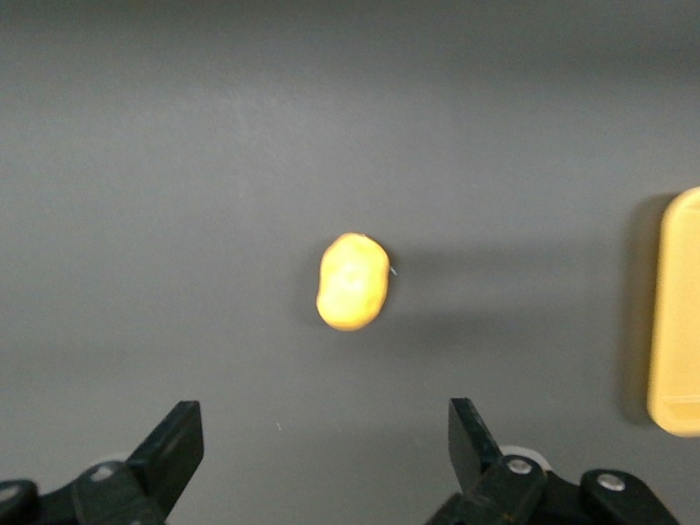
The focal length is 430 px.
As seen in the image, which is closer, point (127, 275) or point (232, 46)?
point (232, 46)

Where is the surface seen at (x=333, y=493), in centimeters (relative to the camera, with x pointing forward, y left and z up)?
(49.4, 2.4, -26.6)

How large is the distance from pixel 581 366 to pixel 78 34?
0.616m

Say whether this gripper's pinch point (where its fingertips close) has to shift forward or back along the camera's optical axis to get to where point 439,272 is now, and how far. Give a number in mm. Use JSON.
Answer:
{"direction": "forward", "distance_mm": 281}

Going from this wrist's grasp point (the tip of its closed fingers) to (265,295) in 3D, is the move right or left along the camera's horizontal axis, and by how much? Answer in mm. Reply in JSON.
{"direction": "left", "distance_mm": 83}

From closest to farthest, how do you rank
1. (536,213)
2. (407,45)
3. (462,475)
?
(462,475), (407,45), (536,213)

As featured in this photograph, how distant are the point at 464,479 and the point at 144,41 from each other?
0.457 meters

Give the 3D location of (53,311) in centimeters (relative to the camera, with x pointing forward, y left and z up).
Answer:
(45.2, 32.3, -4.7)

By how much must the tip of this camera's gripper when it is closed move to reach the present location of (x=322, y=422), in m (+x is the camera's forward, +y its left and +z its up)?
(0.313, 0.025, -0.113)

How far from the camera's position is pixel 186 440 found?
0.137 m

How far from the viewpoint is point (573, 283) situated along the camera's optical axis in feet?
1.467

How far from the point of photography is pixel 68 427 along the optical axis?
18.82 inches

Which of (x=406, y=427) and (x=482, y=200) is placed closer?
(x=482, y=200)

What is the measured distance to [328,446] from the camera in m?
0.483

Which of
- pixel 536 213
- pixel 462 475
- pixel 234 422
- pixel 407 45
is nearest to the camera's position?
pixel 462 475

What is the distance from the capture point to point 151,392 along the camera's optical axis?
0.470m

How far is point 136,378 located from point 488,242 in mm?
410

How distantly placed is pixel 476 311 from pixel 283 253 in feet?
0.699

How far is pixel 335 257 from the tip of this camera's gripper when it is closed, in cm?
25.0

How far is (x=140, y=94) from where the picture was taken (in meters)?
0.412

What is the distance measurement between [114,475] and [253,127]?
0.368 m

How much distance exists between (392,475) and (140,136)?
1.501 feet

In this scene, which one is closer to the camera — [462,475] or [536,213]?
[462,475]

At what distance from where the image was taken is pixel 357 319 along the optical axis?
405mm

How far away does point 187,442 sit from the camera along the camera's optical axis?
0.138m

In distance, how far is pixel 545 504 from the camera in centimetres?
9.8

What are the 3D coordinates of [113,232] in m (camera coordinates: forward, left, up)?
(0.437, 0.249, 0.036)
